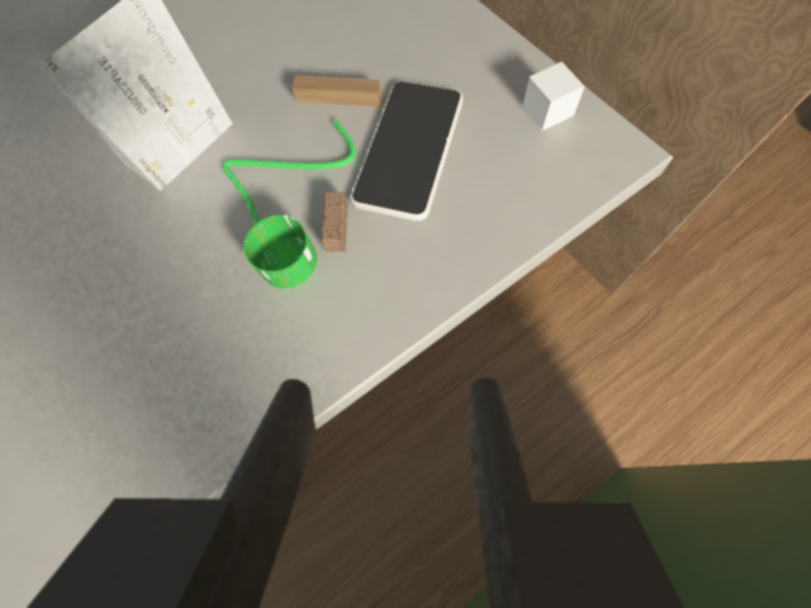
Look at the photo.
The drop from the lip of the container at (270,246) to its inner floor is 3 centimetres.
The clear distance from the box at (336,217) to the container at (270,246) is 1 centimetre.
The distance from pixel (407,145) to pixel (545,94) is 14 centimetres.
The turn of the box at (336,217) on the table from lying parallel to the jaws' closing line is 90°.
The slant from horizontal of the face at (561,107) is 90°.
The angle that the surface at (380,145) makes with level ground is 0°.
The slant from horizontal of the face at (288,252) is 0°.
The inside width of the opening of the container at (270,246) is 5 centimetres.
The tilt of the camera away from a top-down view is 21°.
